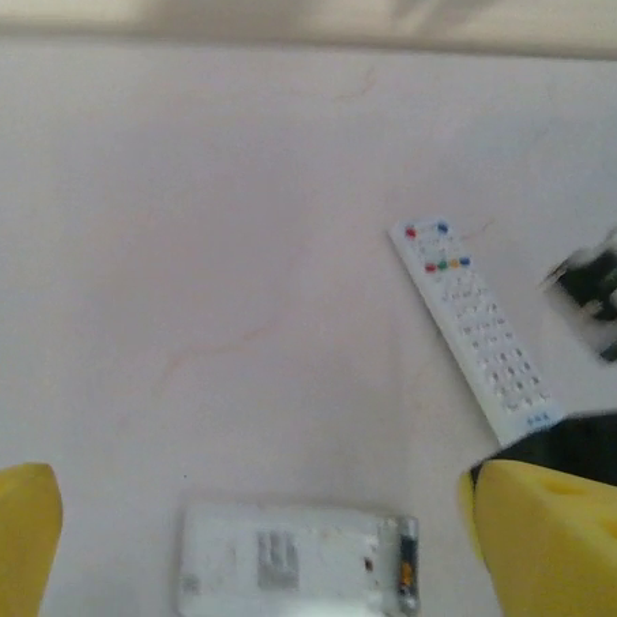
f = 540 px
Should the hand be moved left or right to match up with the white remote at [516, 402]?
I'd say right.
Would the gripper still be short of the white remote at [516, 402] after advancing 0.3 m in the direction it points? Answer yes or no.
No
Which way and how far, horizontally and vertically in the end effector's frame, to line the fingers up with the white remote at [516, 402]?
Move the gripper 0.161 m right and 0.139 m down.
